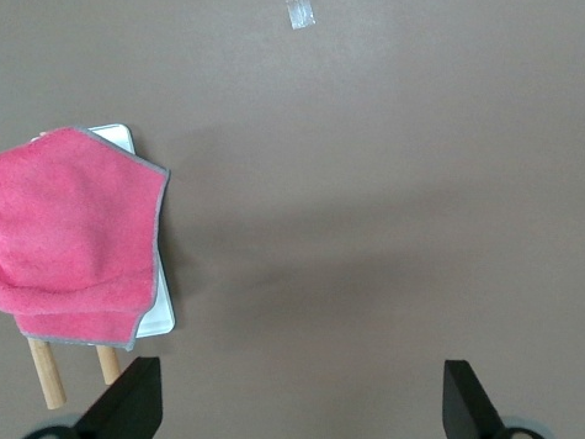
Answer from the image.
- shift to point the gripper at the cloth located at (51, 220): left by 22.8cm; up by 1.5cm
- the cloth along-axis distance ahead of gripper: 23.5cm
